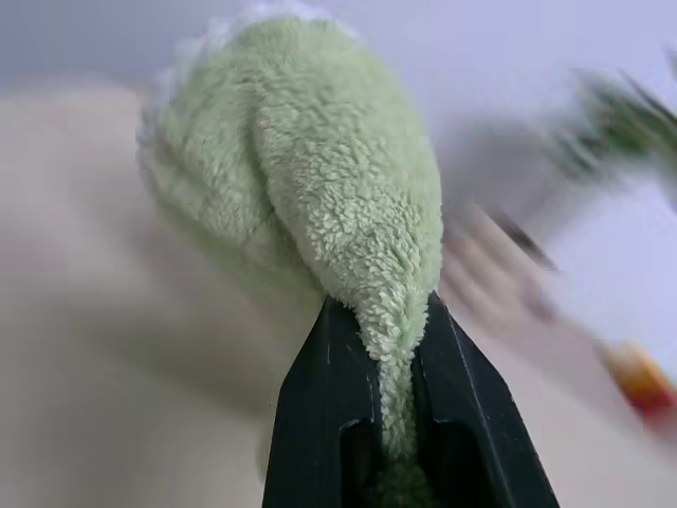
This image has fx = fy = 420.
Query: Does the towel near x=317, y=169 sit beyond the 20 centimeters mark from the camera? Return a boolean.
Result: false
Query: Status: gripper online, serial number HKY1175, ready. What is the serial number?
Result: The serial number is HKY1175.
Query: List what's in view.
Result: Green cloth, black gripper jaws, pale surface, blurred hand, green leafy-looking thing, red and yellow object.
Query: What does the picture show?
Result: A black gripper is pinching a fuzzy light green cloth above a blurred, pale background.
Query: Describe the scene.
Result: A black gripper holds a fluffy, light green cloth between its two jaws. Behind it is a blurry pale surface. On the right are a blurred hand, something green and leafy-looking, and a red and yellow object.
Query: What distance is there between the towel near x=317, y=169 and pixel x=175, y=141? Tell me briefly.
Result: approx 3.8 centimeters
